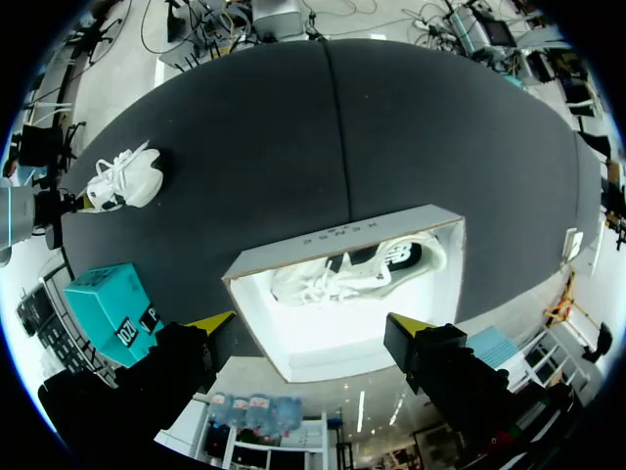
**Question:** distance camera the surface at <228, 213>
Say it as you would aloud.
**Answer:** three hundred fifty-three millimetres

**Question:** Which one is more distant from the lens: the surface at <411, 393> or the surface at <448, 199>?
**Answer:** the surface at <411, 393>

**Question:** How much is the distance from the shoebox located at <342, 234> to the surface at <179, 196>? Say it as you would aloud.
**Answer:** three hundred twenty-one millimetres

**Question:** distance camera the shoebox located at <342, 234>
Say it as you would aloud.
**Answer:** three hundred eighteen millimetres

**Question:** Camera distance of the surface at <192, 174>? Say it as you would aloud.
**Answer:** three hundred twenty-eight millimetres

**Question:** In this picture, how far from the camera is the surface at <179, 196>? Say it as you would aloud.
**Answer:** three hundred forty millimetres

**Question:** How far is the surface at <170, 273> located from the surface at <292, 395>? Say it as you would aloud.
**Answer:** two thousand eighty-nine millimetres

